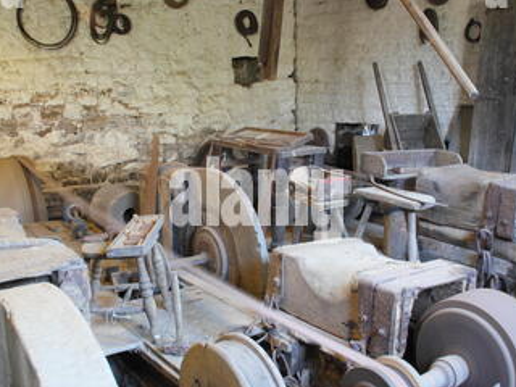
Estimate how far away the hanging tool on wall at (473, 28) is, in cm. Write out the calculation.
Edge pixels: (473, 17), (473, 43)
True size: about 24.2 cm
Size in the image = 43 - 17 = 26 px
Focal length: about 590 px
Depth = focal length * true size / size in the image = 590 * 24.2 / 26 = 549.2 cm
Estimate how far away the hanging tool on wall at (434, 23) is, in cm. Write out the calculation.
Edge pixels: (425, 8), (425, 43)
True size: about 34.6 cm
Size in the image = 43 - 8 = 35 px
Depth = focal length * true size / size in the image = 590 * 34.6 / 35 = 583.3 cm
